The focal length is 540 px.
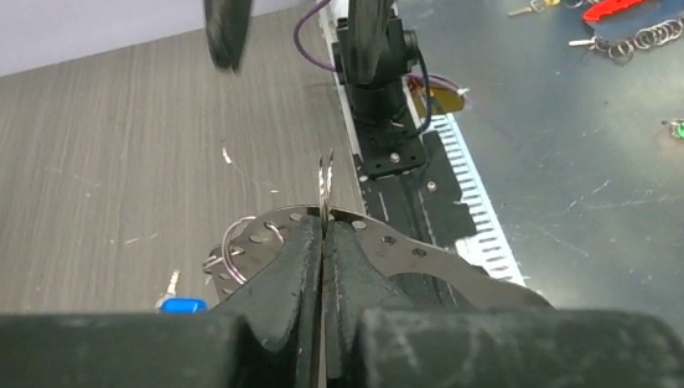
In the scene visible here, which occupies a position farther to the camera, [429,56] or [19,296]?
[429,56]

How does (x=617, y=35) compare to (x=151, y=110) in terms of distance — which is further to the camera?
(x=151, y=110)

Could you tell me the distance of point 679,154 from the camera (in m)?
0.564

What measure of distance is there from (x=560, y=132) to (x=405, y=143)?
0.174 m

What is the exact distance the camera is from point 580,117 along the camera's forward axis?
612 mm

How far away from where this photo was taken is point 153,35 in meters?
0.848

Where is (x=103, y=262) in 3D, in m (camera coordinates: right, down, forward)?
(-0.267, 0.076, 0.596)

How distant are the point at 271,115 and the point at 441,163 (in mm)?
232

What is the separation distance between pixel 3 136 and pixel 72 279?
305mm

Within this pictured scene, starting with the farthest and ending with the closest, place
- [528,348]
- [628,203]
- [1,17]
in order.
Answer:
[1,17], [628,203], [528,348]

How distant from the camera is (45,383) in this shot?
32mm

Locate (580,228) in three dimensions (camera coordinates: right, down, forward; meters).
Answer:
(0.234, 0.033, 0.531)

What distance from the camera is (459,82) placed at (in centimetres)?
67.6

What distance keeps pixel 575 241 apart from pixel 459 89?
24.0cm

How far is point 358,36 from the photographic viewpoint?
0.430ft

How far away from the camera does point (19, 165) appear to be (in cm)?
70.9

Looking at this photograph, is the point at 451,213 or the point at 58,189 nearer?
the point at 451,213

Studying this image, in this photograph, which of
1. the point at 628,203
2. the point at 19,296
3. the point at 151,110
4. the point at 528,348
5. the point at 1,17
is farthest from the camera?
the point at 1,17

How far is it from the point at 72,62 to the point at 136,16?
128mm

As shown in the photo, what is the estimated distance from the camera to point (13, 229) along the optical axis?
641 mm

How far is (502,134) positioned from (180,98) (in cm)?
43.5

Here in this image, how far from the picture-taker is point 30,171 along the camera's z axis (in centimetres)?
69.7

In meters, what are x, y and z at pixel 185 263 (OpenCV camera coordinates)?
(-0.170, 0.074, 0.578)
